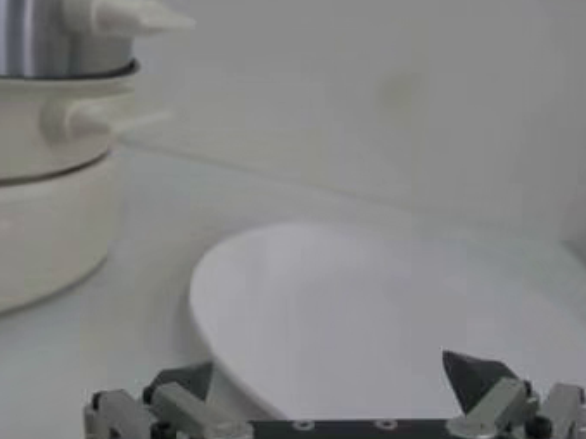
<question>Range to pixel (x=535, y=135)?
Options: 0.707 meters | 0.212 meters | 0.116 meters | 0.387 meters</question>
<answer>0.707 meters</answer>
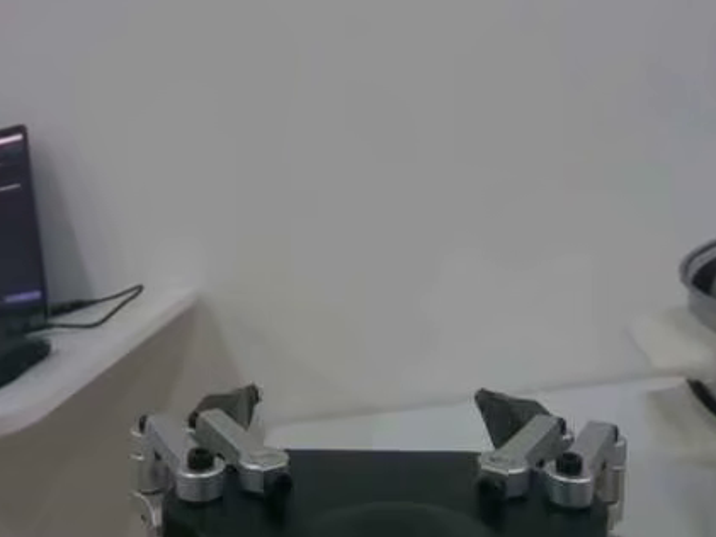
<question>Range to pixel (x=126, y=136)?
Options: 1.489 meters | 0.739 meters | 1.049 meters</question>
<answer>0.739 meters</answer>
